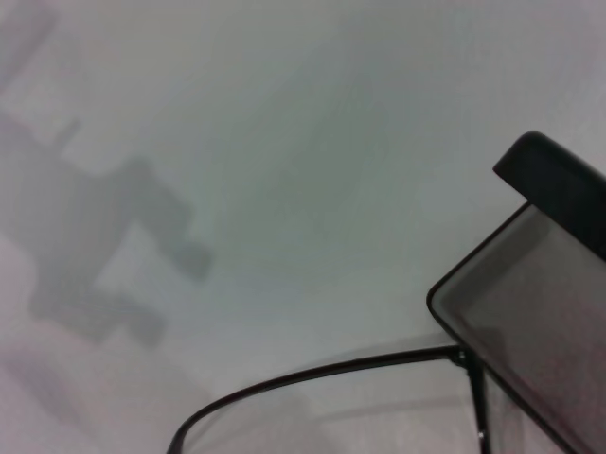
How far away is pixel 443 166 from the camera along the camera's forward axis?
10.19 inches

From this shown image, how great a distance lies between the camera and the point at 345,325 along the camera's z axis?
0.836ft

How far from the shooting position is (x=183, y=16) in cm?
33.7

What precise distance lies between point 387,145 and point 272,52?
8.9 cm

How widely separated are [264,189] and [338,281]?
66mm

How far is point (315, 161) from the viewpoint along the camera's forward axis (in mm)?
289

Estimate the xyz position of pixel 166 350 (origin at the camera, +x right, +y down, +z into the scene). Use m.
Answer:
(-0.071, 0.060, 0.285)

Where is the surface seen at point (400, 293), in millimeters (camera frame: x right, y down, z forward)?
(40, 29, 250)

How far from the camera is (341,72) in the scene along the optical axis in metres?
0.299

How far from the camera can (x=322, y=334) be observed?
25.7 cm

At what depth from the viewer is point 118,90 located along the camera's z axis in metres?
0.341

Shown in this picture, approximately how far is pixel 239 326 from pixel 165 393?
0.162ft

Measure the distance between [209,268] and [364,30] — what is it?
14.6 centimetres

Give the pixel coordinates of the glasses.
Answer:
(461,356)

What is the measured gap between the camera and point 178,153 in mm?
316

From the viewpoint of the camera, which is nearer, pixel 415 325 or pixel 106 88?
pixel 415 325
